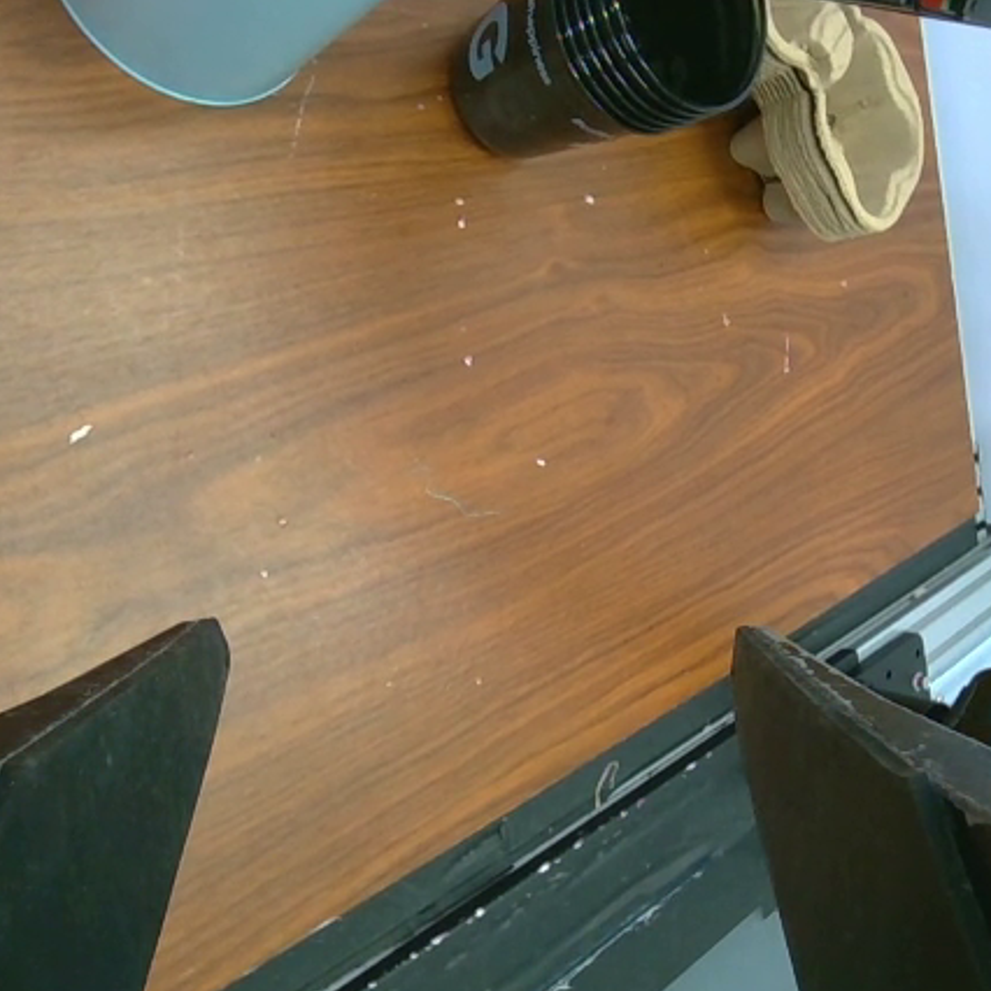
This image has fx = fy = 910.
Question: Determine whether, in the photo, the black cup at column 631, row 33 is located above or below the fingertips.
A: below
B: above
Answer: B

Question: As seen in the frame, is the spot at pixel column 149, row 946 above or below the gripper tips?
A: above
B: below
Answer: B

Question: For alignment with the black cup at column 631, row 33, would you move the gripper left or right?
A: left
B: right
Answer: B

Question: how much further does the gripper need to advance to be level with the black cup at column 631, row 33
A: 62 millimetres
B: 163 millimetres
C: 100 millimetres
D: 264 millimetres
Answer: D

